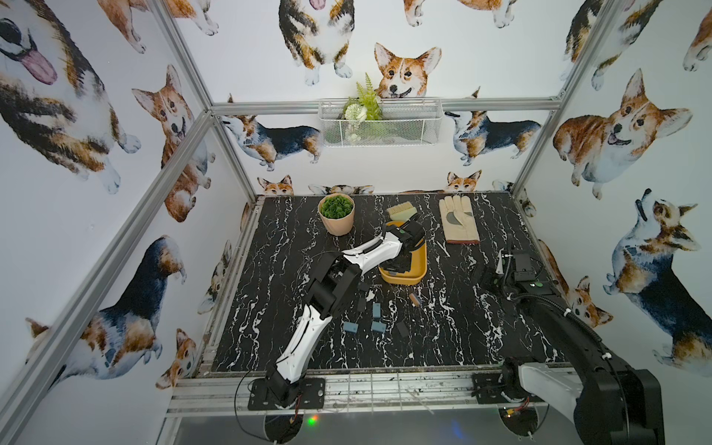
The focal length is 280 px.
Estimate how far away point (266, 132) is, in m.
1.03
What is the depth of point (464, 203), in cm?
119.9
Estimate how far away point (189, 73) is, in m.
0.83
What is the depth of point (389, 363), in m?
0.81
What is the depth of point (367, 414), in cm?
73.7
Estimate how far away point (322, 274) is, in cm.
60.1
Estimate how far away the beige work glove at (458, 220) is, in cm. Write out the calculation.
Endpoints: (443, 223), (473, 217)
Physical span ≈ 12.9 cm
Apparent span = √((473 − 443)² + (223 − 217)²) = 31 px
Distance from the camera = focal length × physical span ÷ apparent span = 280 × 12.9 ÷ 31 = 116.5 cm
